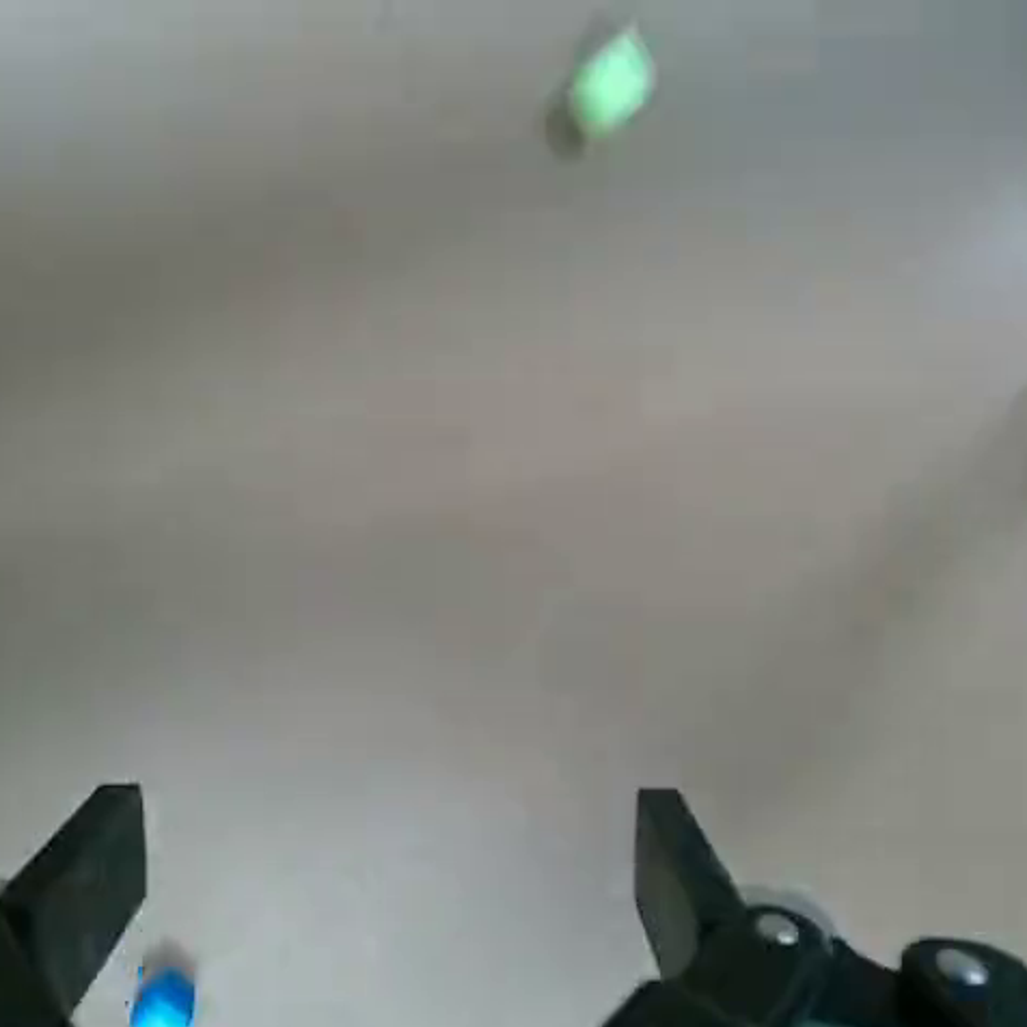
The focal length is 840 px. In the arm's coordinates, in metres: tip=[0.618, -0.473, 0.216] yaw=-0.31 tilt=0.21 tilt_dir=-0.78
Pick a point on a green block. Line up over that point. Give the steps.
Green block: pixel (611, 87)
Where the gripper would land: (333, 538)
Offset right in the image ≈ 0.110 m
Offset up in the image ≈ 0.177 m
Image right, in the arm's axes = (cos(yaw), sin(yaw)) = (cos(-0.31), sin(-0.31)) = (0.952, -0.305)
Image up, in the arm's axes = (-sin(yaw), cos(yaw)) = (0.305, 0.952)
Move = offset right · image right + offset up · image up = 0.110 · (0.952, -0.305) + 0.177 · (0.305, 0.952) = (0.159, 0.135) m
Goal = tip + move = (0.618, -0.473) + (0.159, 0.135) = (0.777, -0.338) m
Distance to move = √(0.159² + 0.135²) = 0.209 m
Lined up before the move (within 0.02 m)? 0.209 ≥ 0.02, so no
